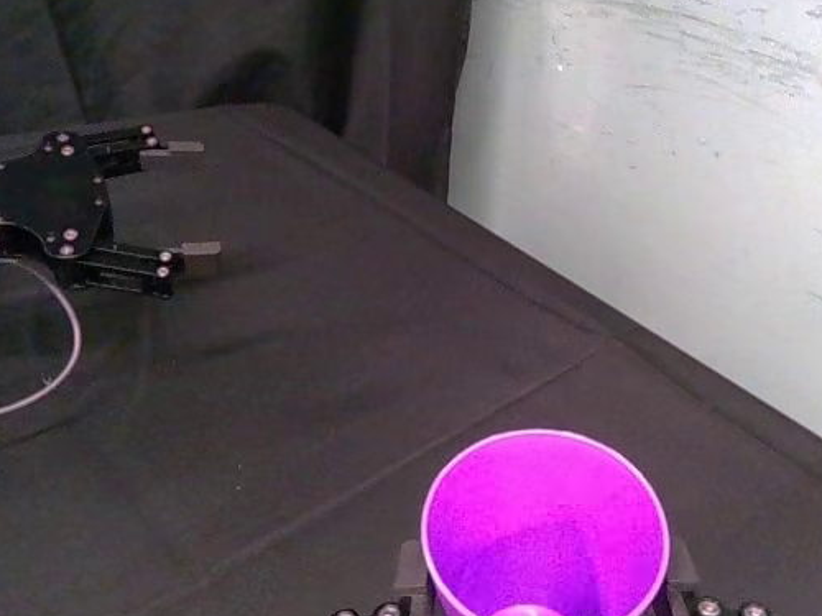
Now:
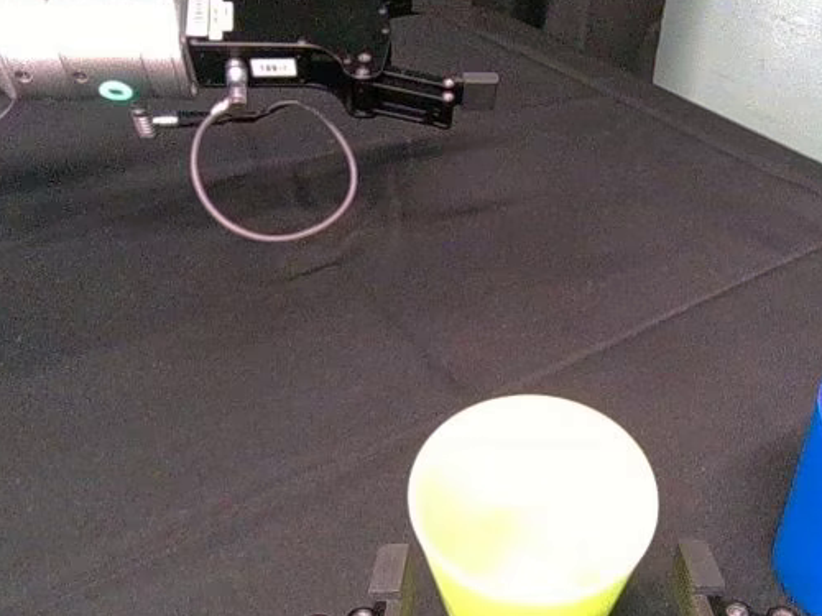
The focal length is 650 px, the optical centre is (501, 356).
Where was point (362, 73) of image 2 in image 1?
[66, 251]
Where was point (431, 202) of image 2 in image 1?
[186, 342]
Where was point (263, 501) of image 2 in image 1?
out of view
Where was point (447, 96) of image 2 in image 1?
[162, 270]
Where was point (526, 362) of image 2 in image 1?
[254, 527]
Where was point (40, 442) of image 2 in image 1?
out of view
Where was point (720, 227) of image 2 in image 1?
[469, 359]
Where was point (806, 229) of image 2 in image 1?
[547, 357]
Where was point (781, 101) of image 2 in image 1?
[570, 197]
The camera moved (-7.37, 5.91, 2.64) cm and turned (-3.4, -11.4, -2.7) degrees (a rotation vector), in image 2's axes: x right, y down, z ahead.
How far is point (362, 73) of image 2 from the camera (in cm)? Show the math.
Match in image 1: (66, 251)
Lens distortion: small
With the camera's turn undone = (66, 251) rotated by (3.4, 11.4, 2.7) degrees = (235, 208)
Disparity in y = 208 − 73 = 135 px
Pixels from centre = 208 − 356 = -148 px
Depth = (focal length × move down − pixels from centre × move ahead) ÷ disparity = (650 × 5.91 − (-148) × 2.64) ÷ 135 = (3841.5 − (-390.72)) ÷ 135 = 4232.22 ÷ 135 = 31.3 cm
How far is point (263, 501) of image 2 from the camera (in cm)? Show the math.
Match in image 1: out of view, so can't triangulate
Estimated depth ≈ 26.1 cm
